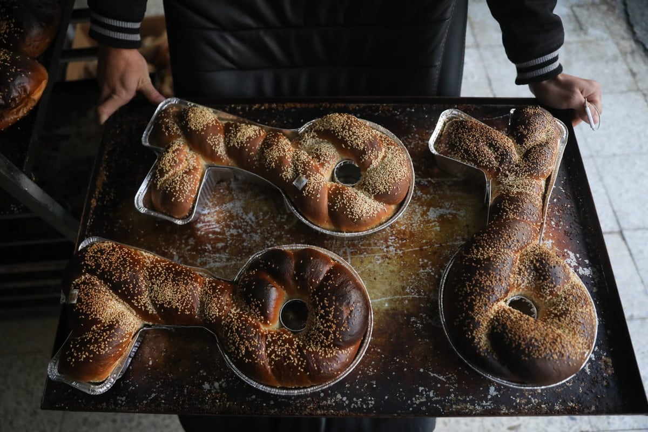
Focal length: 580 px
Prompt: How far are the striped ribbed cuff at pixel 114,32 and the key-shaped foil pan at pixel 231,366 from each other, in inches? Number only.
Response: 18.7

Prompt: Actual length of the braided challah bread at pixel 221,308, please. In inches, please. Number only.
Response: 13.4

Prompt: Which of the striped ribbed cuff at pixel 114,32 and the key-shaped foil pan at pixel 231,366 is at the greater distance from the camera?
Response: striped ribbed cuff

